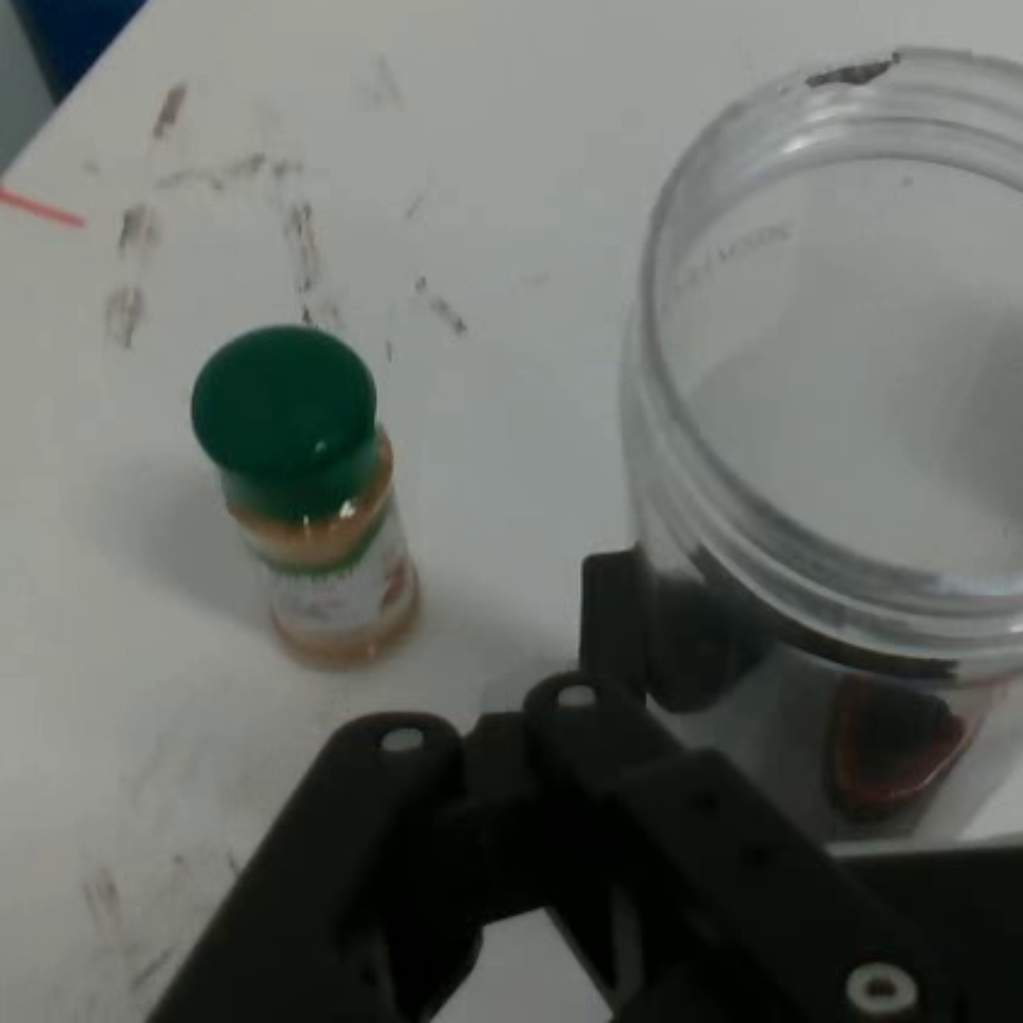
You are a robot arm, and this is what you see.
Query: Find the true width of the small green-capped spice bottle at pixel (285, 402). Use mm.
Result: Approx. 34 mm
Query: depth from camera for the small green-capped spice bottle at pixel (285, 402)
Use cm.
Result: Approx. 29 cm
